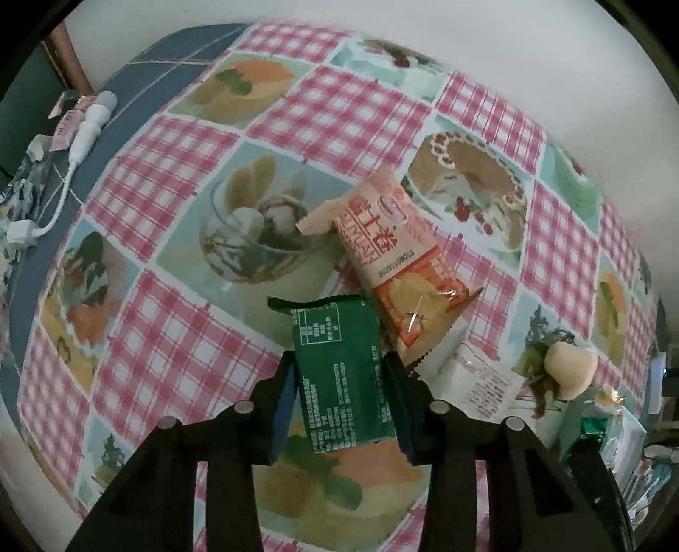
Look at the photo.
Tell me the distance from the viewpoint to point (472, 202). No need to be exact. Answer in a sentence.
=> It's about 18cm away.
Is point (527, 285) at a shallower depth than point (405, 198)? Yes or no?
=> no
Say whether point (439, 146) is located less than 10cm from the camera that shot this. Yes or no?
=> no
